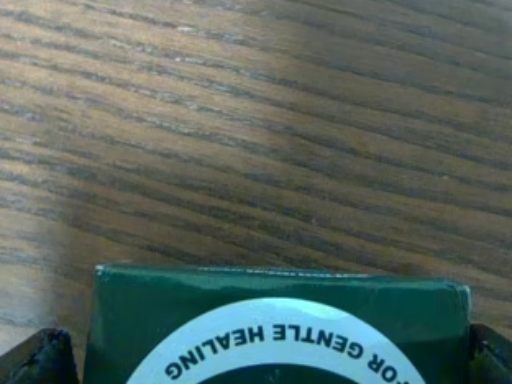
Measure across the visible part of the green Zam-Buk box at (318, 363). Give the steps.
Real span: about 6.1 cm
Edge pixels: (86, 363), (466, 363)
Apparent span = 466 - 86 = 380 px
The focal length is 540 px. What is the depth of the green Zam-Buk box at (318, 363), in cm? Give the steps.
Depth = focal length * real span / apparent span = 540 * 6.1 / 380 = 8.7 cm
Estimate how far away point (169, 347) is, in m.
0.083
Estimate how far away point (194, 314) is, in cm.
8.4
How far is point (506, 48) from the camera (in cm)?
12.5
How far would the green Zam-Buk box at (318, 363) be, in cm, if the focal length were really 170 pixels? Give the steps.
Depth = focal length * real span / apparent span = 170 * 6.1 / 380 = 2.7 cm
